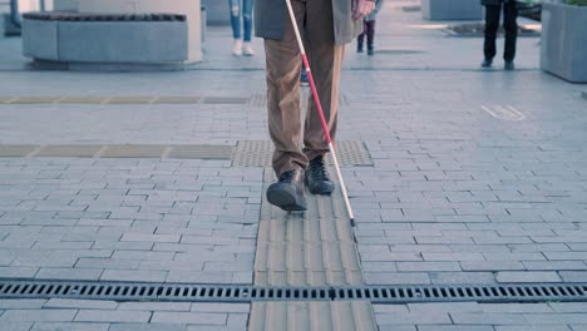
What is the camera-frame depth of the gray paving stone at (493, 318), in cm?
385.4
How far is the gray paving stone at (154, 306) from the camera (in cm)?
397.3
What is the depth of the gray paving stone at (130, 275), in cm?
431.2
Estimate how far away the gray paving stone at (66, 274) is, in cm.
433.2
